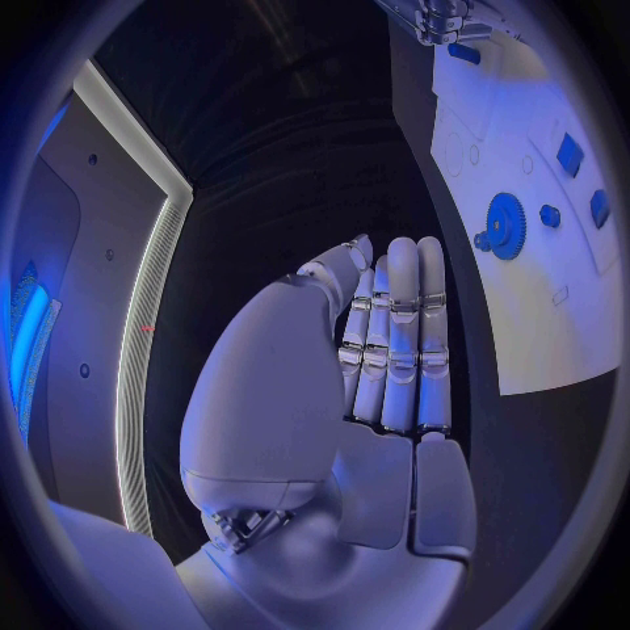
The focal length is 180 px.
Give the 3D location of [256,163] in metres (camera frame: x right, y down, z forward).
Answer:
(-0.447, -0.896, 1.082)

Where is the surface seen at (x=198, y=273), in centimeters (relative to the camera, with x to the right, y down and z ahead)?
(-77.9, -22.4, 100.8)

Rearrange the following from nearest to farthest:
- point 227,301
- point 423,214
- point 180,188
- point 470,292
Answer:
1. point 470,292
2. point 423,214
3. point 227,301
4. point 180,188

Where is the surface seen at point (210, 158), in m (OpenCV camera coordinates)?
(-1.015, -1.202, 1.261)

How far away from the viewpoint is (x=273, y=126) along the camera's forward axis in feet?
3.32

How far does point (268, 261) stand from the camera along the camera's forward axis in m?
0.82

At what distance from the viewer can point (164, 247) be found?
1156 millimetres

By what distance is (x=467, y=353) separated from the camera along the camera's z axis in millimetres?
256

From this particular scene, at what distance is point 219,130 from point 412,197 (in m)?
1.59

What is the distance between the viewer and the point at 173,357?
3.007ft

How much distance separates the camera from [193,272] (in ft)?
3.40

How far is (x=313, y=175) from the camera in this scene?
86.8cm

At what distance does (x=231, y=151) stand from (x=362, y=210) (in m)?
1.30

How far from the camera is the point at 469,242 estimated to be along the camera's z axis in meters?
0.21

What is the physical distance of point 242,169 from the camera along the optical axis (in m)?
1.13

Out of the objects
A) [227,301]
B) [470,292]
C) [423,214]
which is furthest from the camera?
[227,301]

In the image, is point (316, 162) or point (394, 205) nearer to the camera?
point (394, 205)

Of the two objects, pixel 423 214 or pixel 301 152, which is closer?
pixel 423 214

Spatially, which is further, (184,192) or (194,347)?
(184,192)

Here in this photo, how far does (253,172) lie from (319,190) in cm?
60.2

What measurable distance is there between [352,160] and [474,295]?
863 mm

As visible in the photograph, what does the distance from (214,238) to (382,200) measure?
103.9 centimetres

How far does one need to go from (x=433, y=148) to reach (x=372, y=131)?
31.92 inches
